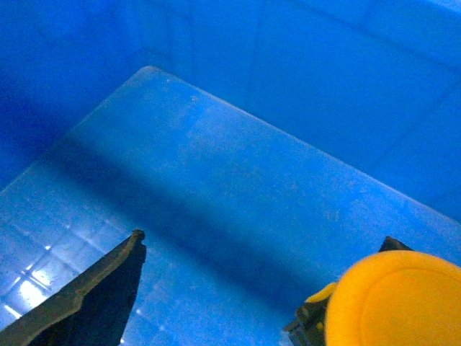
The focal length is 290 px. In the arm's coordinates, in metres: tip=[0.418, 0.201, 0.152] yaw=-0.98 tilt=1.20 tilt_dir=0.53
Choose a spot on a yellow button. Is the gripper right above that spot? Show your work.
Yellow button: pixel (396, 303)
Where the gripper would land: (217, 329)
Gap right in the picture: about 0.023 m
Gap up in the picture: about -0.026 m, after correcting for the viewing angle (in raw pixels, the point is above the landing spot)
Picture right, in the arm's axes = (cos(yaw), sin(yaw)) = (cos(-0.98), sin(-0.98)) = (0.557, -0.830)
Picture up, in the arm's axes = (-sin(yaw), cos(yaw)) = (0.830, 0.557)
Move = gap right * picture right + gap up * picture up = 0.023 * (0.557, -0.830) + (-0.026) * (0.830, 0.557) = (-0.009, -0.034) m
New position = tip + move = (0.418, 0.201) + (-0.009, -0.034) = (0.409, 0.167) m
Length of the move = sqrt((-0.009)^2 + (-0.034)^2) = 0.035 m
Lined up (within 0.02 m)? 0.035 >= 0.02, so no
